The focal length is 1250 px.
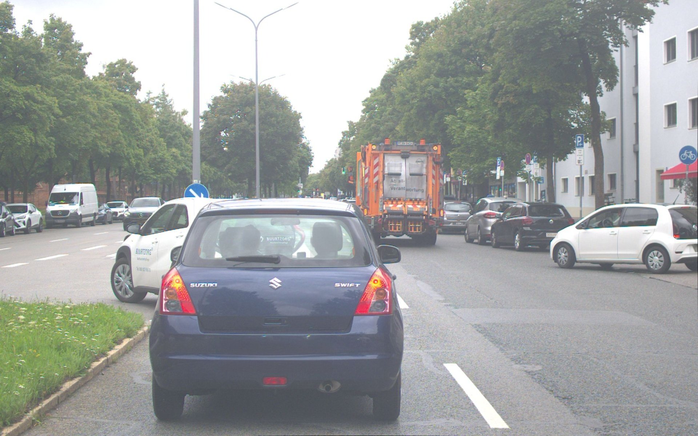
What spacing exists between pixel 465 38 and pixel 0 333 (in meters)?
52.7

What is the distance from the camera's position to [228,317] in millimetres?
7876

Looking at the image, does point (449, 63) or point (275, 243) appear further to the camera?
point (449, 63)

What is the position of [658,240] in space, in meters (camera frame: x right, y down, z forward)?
(6.48, 0.56, 25.91)

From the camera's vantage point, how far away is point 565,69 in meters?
38.1

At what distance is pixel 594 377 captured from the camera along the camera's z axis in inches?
421

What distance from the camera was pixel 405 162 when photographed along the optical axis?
3798 cm

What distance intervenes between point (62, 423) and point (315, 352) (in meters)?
1.85

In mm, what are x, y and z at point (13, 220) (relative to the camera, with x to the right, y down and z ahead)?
(-14699, 299, 54919)

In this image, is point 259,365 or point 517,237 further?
point 517,237

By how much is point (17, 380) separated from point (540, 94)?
35647mm

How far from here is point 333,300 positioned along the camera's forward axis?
25.9 feet

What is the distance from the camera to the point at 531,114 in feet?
139

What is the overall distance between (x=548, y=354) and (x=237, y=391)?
16.8 ft

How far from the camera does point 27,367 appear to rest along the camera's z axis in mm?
8860

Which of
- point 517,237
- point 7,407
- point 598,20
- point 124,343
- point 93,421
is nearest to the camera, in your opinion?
point 7,407

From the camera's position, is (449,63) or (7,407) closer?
(7,407)

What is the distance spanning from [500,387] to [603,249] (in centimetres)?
1740

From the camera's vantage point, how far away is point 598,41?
3722cm

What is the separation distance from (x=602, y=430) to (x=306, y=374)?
6.71 feet

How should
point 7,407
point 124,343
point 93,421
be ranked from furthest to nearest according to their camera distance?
point 124,343 → point 93,421 → point 7,407

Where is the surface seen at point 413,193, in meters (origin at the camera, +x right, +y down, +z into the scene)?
(2.03, -0.60, 37.90)

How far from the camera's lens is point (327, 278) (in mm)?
7992
